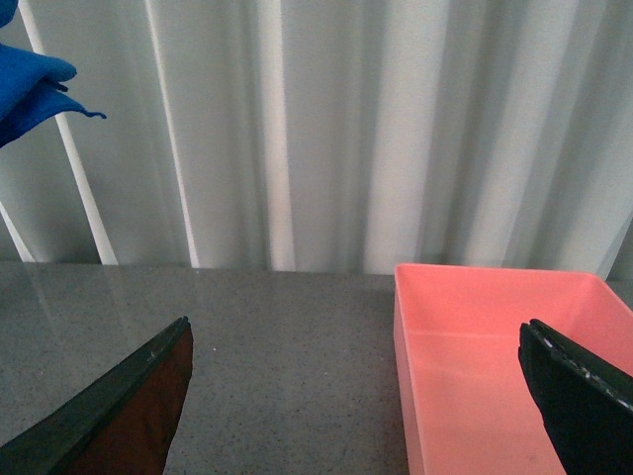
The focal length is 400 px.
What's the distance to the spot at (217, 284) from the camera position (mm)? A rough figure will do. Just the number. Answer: 645
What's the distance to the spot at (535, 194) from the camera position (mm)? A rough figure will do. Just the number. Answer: 608
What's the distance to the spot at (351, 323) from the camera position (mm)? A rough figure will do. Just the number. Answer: 560
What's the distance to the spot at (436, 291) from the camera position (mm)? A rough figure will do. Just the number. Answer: 520
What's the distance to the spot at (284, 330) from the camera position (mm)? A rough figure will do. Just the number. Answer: 547
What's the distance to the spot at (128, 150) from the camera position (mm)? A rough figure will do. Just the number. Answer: 610
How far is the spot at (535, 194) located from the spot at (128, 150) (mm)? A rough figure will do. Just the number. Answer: 638
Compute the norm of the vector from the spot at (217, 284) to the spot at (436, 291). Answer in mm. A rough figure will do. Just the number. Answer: 345
